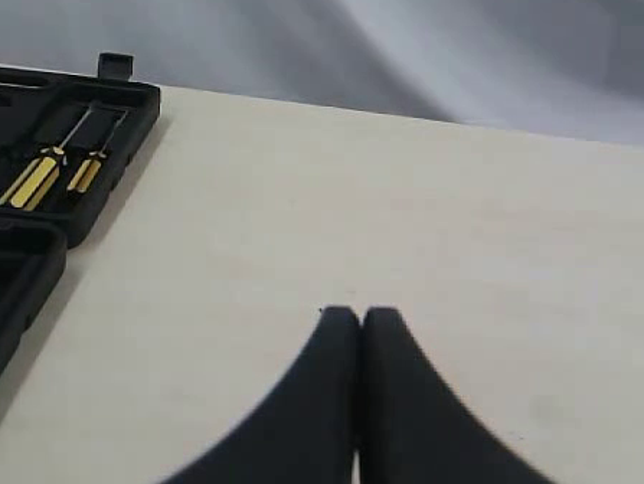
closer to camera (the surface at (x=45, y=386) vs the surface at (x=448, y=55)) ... The surface at (x=45, y=386).
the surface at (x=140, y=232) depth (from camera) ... 481 mm.
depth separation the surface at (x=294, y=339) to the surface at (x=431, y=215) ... 124 mm.
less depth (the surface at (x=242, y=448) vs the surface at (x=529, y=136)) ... The surface at (x=242, y=448).
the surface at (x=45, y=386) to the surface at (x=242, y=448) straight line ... 323 mm.
